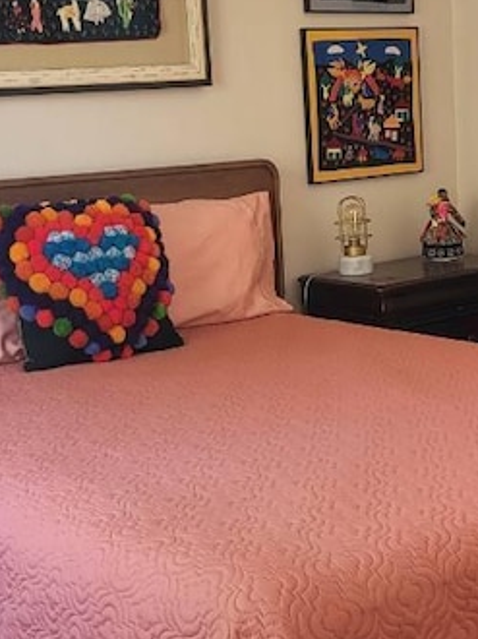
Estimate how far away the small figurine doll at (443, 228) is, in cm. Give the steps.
Opposite edges: (443, 188), (436, 260)
True size ≈ 25.3 cm
Apparent size = √((443 - 436)² + (260 - 188)²) = 72 px
Focal length ≈ 1210 px
Depth = focal length × true size / apparent size = 1210 × 25.3 / 72 = 425.2 cm
